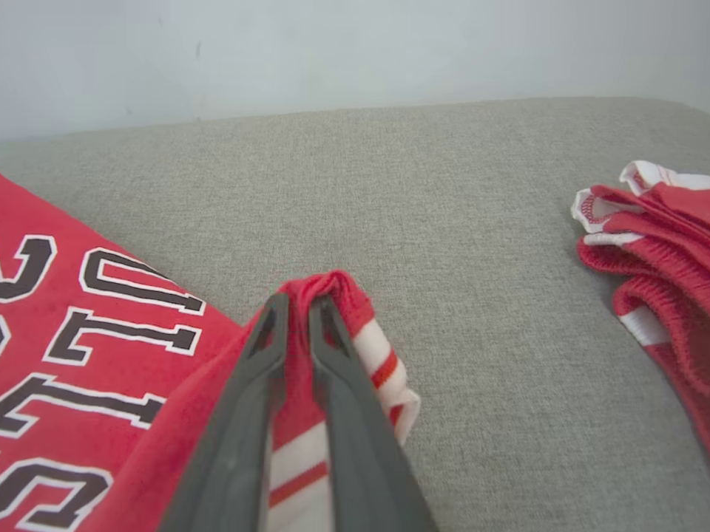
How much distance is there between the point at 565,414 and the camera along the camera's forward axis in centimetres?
15.3

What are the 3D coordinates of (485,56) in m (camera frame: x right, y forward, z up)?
(0.150, 0.448, 0.244)

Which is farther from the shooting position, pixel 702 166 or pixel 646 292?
pixel 702 166

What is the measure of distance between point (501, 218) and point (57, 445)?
0.776 feet

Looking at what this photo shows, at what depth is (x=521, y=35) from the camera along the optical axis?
17.12 inches

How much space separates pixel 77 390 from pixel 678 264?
24.6 centimetres

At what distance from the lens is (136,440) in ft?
0.36

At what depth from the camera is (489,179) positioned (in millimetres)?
245

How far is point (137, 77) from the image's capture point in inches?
16.42

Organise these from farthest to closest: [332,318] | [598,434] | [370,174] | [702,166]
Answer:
[702,166], [370,174], [598,434], [332,318]

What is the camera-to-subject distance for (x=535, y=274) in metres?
0.20

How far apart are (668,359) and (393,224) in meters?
0.14

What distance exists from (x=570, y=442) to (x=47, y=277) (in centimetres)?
23.7

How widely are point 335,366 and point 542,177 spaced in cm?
22.9

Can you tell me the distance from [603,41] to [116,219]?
0.54 meters

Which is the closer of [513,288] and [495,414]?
[495,414]

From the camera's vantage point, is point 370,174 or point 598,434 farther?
point 370,174

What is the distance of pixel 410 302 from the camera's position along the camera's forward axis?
0.598 ft

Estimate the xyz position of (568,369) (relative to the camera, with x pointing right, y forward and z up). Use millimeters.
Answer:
(94, 166, -46)

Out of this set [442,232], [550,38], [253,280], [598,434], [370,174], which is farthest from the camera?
[550,38]

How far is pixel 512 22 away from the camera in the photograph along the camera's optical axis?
16.69 inches

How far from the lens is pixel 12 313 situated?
0.445 ft

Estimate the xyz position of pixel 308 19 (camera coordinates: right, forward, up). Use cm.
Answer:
(-5.1, 39.9, 26.8)
